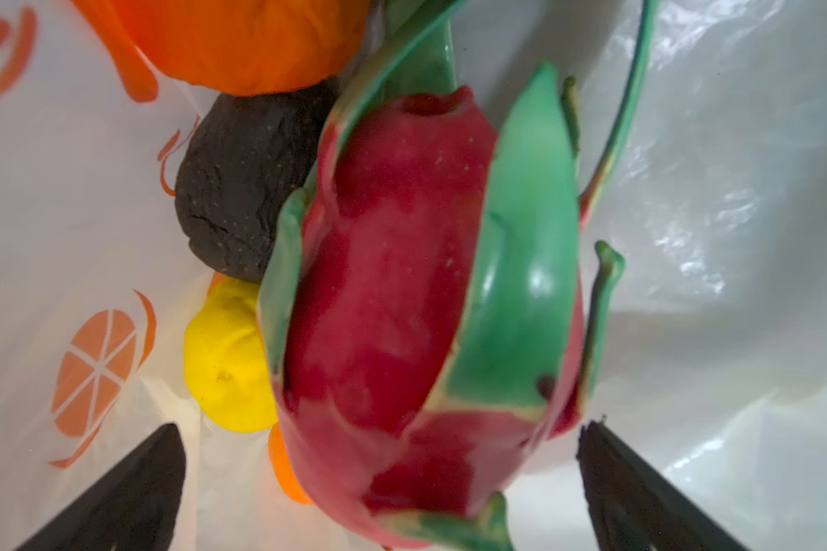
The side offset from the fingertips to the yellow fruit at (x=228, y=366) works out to 6.5 centimeters left.
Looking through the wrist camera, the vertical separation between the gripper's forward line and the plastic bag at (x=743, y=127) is 6.0 centimeters up.
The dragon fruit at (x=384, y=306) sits 3.5 centimeters from the gripper's fingertips.
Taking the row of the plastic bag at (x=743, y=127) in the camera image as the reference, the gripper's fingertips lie below it.
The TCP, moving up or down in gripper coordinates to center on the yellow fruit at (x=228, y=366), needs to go 3.8 centimeters down.
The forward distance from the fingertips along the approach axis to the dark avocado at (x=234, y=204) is 6.3 centimeters.
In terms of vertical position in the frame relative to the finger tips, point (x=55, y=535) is further down.
